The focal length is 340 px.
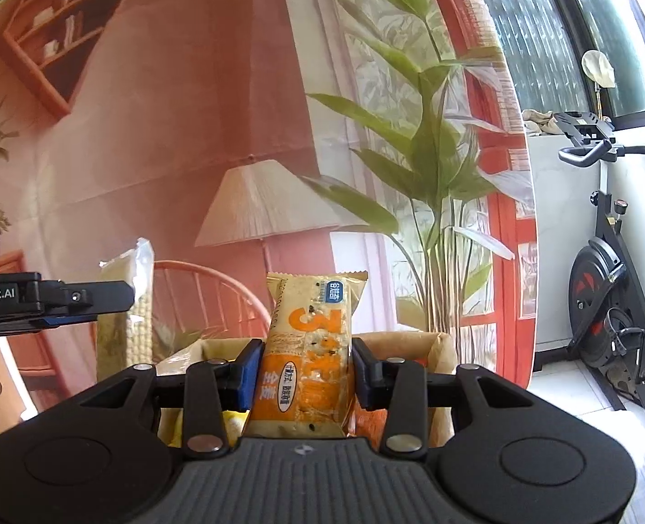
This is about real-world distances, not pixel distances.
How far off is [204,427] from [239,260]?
19.50 inches

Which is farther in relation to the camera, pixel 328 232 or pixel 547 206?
pixel 547 206

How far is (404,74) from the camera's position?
1.595ft

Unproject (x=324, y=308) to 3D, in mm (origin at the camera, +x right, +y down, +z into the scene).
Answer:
(1, 18, 133)

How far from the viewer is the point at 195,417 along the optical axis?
0.208 feet

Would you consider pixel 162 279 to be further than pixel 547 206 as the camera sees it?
No

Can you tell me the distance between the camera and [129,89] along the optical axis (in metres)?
0.477

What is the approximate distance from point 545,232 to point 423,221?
1153 millimetres

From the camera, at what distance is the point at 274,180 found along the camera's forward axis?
1.692 feet

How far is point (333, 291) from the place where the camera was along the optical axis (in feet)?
0.459

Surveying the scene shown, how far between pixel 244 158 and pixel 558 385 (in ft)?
4.573

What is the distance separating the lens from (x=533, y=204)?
52.8 centimetres

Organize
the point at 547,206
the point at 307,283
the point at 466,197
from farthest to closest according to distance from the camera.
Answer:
1. the point at 547,206
2. the point at 466,197
3. the point at 307,283

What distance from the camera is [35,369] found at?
577 mm

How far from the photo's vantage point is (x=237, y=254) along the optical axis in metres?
0.540

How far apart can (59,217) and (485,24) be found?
0.898 m

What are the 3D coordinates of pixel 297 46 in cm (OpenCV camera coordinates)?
(-3.6, -34.9, 47.3)

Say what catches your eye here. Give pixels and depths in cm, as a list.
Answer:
- orange packet (307, 355): 11.8 cm
